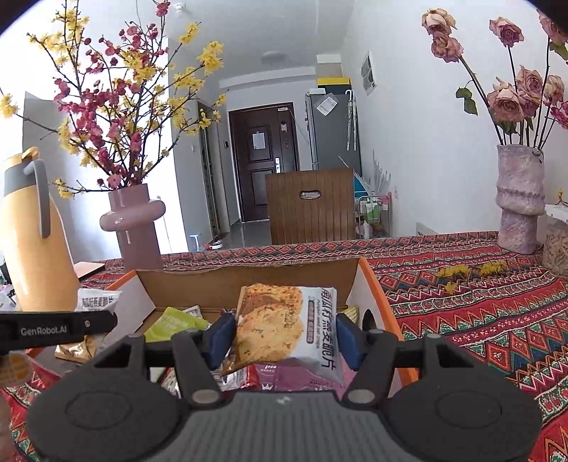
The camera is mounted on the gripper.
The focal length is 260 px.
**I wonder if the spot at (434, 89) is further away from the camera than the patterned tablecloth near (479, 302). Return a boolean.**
true

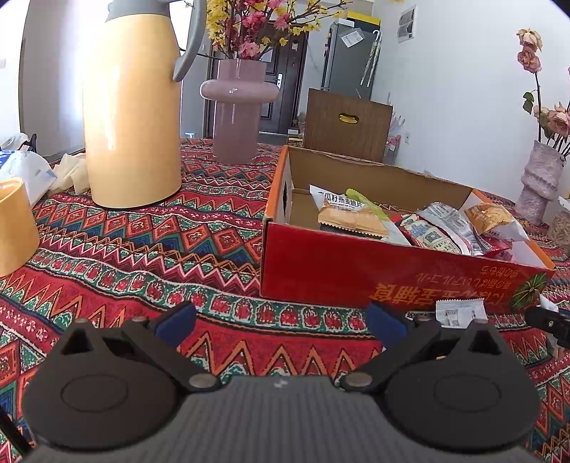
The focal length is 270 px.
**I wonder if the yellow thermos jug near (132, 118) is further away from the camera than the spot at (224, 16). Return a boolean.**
false

